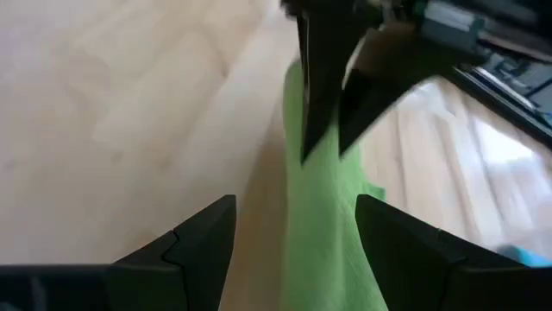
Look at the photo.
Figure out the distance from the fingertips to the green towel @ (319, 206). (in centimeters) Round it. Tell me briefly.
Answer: 2 cm away.
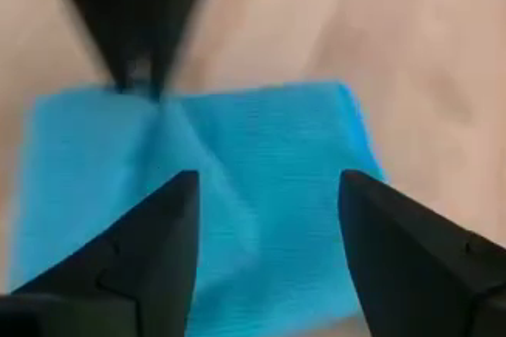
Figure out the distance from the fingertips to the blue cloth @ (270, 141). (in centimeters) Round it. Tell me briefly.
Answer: 10 cm away.
